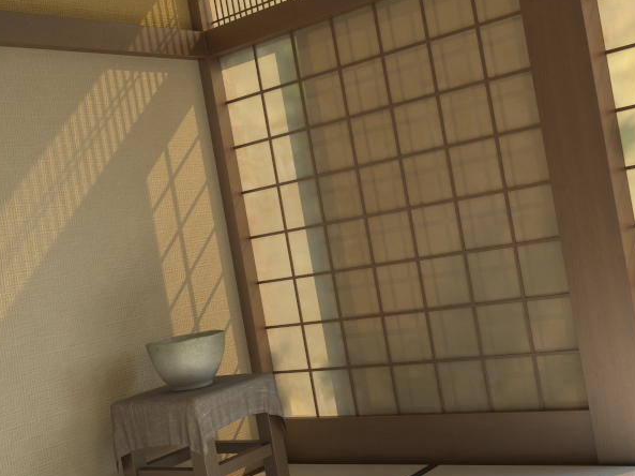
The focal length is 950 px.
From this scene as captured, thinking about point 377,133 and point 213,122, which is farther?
point 213,122

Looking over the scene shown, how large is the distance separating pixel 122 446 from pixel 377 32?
2.27 meters

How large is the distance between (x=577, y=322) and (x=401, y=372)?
1003 millimetres

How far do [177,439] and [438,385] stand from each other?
1343mm

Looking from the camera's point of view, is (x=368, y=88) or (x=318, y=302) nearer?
(x=368, y=88)

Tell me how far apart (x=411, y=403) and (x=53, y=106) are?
2.23m

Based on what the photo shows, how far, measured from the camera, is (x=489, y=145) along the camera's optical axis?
14.2 ft

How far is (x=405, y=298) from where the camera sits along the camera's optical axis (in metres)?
4.66

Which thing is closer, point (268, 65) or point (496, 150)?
point (496, 150)

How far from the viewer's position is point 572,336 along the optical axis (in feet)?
13.7

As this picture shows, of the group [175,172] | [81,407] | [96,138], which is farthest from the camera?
[175,172]

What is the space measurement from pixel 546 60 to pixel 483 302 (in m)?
1.13

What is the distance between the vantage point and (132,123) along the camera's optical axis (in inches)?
186

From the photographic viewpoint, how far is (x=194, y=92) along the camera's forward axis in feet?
16.8

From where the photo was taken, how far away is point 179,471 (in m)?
3.99

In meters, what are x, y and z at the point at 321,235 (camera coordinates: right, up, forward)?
(0.02, 0.01, 4.92)

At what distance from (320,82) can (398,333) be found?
1329mm

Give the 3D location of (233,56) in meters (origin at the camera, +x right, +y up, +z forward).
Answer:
(-0.45, 0.98, 5.15)

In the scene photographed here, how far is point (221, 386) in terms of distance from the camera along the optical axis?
161 inches

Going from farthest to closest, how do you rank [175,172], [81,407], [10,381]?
[175,172]
[81,407]
[10,381]

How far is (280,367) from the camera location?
5171mm

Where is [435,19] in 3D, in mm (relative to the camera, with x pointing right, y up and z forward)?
(544, 1008, 4420)

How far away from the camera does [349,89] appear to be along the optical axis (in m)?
4.73
